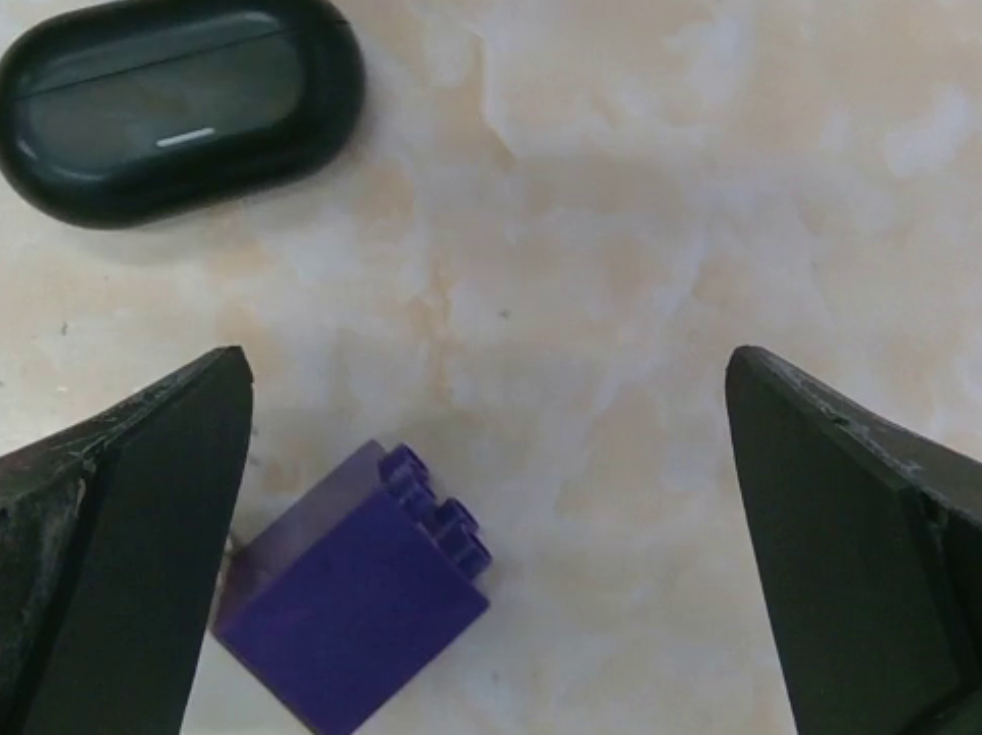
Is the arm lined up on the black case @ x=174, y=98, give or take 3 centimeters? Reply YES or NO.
NO
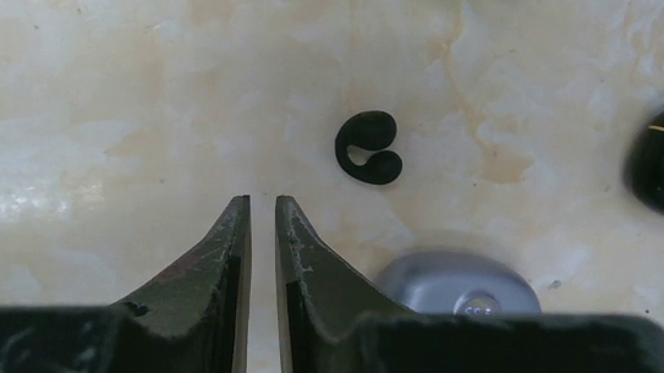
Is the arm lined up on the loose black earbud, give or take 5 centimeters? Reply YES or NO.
YES
